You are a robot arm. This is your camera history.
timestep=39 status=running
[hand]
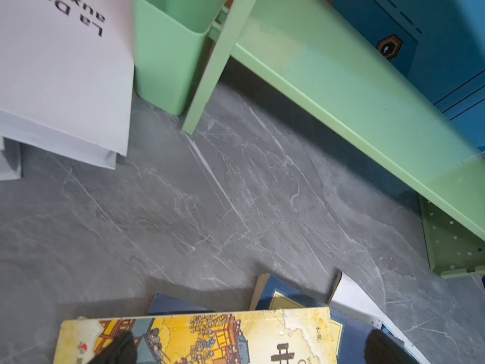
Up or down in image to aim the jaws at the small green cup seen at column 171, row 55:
Up
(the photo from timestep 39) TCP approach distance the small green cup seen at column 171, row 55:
18.9 cm
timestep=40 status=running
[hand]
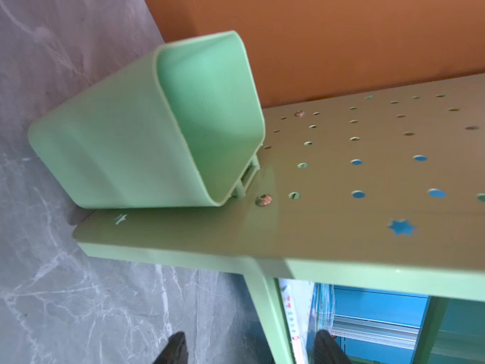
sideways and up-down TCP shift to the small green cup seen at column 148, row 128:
Left by 3.8 cm, up by 7.3 cm
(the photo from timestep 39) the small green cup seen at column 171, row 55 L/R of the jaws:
Left
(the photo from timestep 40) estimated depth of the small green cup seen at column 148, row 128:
8.9 cm
